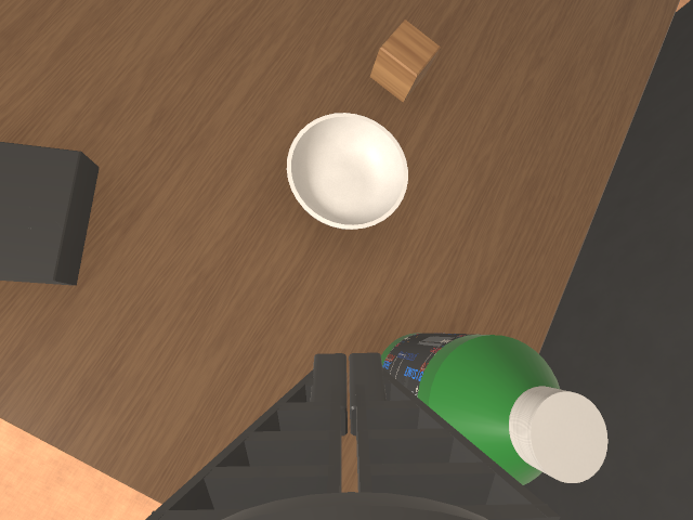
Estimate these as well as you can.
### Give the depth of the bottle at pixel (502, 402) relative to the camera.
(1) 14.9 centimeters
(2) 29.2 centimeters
1

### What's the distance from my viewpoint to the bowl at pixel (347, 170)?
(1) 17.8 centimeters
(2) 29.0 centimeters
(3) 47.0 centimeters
2

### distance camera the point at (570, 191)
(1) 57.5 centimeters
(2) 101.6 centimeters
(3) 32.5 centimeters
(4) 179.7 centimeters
3

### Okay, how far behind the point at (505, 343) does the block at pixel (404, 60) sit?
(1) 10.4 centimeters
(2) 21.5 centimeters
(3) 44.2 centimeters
1

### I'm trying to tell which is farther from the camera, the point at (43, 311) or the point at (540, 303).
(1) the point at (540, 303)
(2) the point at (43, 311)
1

